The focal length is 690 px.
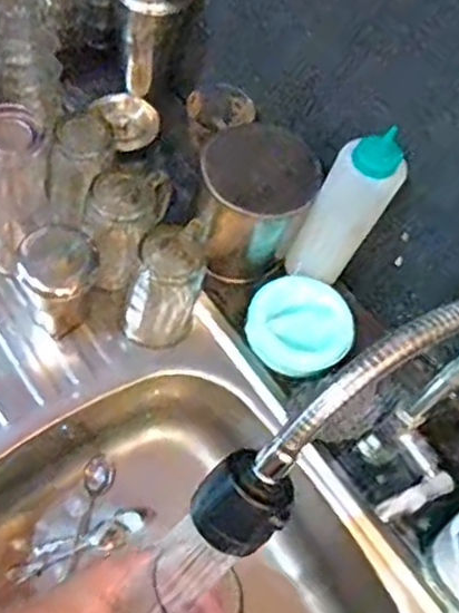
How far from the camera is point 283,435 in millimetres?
372

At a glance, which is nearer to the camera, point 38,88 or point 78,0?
point 38,88

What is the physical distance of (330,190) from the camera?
0.671m

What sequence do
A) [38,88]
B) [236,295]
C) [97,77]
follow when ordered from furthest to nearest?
[97,77]
[236,295]
[38,88]

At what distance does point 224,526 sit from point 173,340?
31.7 centimetres

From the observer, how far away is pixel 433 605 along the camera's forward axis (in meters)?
0.625

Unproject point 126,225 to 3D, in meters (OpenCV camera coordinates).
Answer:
(-0.101, -0.078, 0.664)

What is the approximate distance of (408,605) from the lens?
0.629 meters

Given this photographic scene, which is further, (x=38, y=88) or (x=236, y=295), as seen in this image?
(x=236, y=295)

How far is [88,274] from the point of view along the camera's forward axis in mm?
619

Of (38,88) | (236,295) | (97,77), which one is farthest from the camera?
(97,77)

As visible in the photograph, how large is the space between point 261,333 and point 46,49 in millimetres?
344

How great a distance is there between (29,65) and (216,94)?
229mm

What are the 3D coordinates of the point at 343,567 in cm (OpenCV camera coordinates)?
(11.2, 26.5, 71.6)

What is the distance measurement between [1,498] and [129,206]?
0.325m

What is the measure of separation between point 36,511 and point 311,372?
12.43 inches

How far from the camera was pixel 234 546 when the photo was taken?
395 mm

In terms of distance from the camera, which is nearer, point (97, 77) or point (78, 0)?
point (78, 0)

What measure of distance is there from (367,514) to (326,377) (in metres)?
0.133

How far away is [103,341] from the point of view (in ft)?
2.303

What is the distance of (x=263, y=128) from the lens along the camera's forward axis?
2.460 feet

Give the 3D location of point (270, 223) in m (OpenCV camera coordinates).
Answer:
(0.037, -0.081, 0.699)

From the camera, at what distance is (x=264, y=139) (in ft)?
2.469
